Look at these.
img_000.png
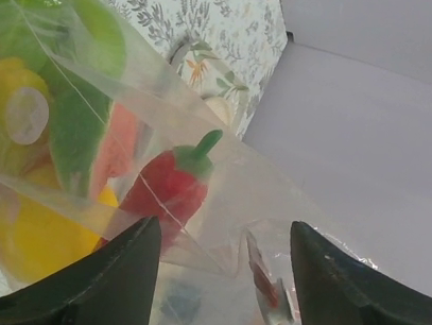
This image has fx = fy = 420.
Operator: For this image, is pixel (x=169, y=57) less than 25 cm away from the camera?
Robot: No.
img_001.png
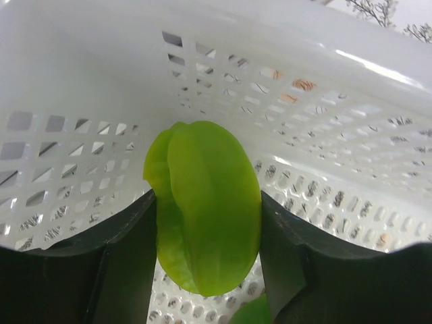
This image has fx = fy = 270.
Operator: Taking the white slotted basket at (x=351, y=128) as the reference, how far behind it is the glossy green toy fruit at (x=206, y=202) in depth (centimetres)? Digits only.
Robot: 2.1
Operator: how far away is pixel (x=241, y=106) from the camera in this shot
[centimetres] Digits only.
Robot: 11.7
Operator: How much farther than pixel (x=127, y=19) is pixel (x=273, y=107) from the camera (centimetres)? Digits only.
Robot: 3.6
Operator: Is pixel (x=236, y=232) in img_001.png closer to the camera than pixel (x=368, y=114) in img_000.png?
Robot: Yes.
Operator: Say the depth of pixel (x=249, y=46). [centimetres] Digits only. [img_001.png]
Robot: 6.8
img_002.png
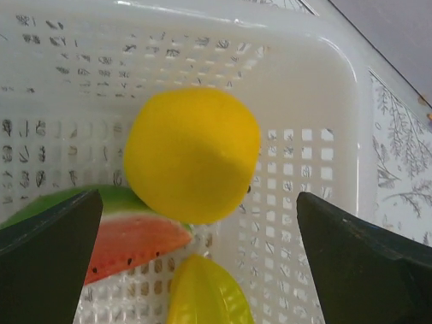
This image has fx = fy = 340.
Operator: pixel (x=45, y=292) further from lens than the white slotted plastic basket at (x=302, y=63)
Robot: No.
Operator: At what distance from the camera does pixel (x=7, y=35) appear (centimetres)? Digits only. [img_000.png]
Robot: 22.3
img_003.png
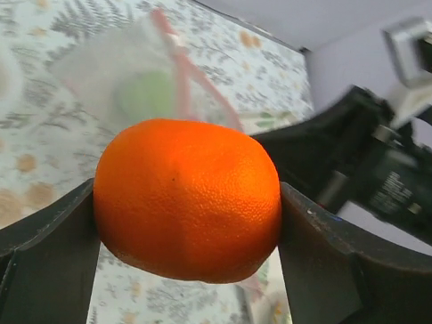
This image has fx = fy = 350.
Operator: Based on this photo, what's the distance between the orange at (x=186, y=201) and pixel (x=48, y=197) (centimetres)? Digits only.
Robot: 32.8
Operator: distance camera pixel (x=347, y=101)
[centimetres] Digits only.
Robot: 25.6
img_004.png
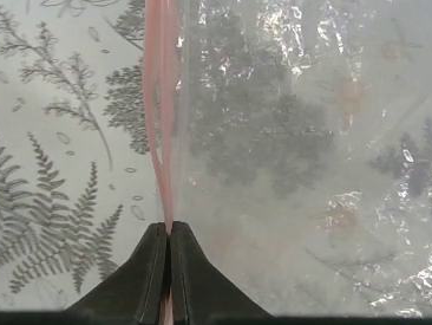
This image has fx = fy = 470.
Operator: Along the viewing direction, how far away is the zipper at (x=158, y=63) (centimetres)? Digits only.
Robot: 23.9
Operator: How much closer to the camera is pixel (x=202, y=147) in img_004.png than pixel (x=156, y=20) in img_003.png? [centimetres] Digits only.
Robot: 31.8
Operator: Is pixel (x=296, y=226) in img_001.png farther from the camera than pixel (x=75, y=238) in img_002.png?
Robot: No.
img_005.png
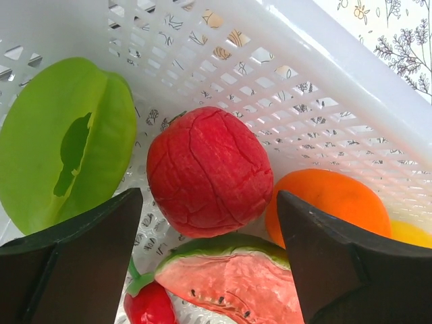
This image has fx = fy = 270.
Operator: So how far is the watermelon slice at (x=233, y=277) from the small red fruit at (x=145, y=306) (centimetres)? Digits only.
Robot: 5.8
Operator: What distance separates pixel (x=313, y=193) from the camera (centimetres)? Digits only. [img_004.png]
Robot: 23.1
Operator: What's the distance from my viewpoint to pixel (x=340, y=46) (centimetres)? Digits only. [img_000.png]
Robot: 90.7
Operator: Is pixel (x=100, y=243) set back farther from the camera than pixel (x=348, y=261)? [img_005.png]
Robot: Yes.
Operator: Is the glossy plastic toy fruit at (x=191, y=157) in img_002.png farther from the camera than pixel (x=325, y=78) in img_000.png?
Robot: No.
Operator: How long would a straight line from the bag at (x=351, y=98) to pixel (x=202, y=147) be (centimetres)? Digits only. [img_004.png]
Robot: 7.5
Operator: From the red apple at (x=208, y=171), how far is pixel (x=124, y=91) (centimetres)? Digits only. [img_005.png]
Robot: 5.3
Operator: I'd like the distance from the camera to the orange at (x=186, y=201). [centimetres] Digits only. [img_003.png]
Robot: 10.8
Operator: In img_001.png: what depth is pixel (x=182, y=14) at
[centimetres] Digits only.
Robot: 6.5
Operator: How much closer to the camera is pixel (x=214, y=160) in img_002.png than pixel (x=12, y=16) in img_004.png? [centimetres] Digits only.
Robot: 8.7
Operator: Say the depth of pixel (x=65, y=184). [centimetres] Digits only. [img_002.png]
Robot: 21.5
